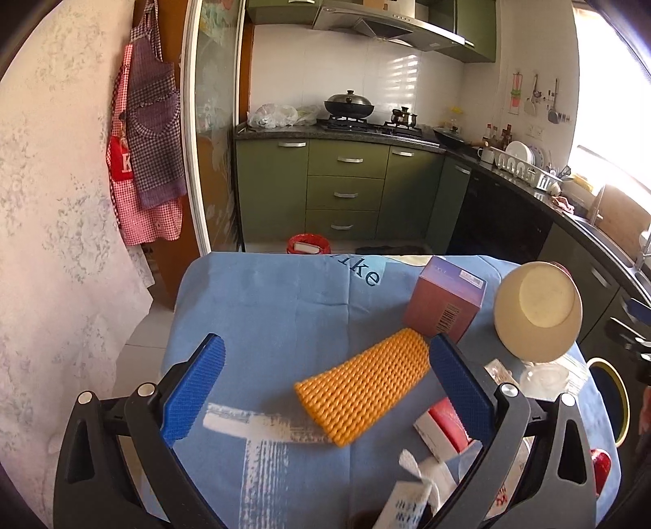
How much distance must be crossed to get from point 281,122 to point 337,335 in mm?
1473

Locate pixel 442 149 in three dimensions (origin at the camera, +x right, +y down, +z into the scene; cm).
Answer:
(73.6, -73.2, 128.3)

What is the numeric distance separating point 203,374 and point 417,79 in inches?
84.15

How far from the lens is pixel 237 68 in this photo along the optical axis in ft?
3.286

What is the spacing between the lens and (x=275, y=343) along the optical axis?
0.256 metres

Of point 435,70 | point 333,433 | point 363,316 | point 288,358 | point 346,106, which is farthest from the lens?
point 435,70

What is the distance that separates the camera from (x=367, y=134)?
124.7 cm

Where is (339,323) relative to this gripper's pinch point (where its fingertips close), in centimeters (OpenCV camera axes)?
(2.0, 2.8, 15.3)

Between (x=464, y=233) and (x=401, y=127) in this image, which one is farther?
(x=401, y=127)

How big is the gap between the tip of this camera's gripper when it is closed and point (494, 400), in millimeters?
92

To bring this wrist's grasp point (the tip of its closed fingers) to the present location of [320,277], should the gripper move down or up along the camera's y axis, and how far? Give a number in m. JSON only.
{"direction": "up", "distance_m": 0.024}

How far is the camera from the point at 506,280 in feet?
0.847

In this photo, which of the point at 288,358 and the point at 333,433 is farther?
the point at 288,358

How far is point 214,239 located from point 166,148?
447 mm

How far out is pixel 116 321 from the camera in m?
0.632

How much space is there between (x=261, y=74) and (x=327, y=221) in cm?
115.9

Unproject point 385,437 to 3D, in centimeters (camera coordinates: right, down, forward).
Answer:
(5.5, 14.9, 18.1)

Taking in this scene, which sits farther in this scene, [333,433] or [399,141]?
[399,141]

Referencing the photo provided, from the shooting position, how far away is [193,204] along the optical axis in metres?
0.722

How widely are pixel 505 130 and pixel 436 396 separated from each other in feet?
5.914

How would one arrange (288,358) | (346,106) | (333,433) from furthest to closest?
(346,106) > (288,358) > (333,433)

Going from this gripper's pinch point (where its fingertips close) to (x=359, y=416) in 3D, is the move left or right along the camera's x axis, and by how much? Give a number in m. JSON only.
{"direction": "right", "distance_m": 0.030}

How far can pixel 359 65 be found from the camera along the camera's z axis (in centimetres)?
133.3

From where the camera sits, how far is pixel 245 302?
28.9cm

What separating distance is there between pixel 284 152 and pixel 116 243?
0.940 meters

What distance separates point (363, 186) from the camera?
1.402m

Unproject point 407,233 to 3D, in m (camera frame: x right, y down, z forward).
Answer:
(0.586, -0.243, 1.647)
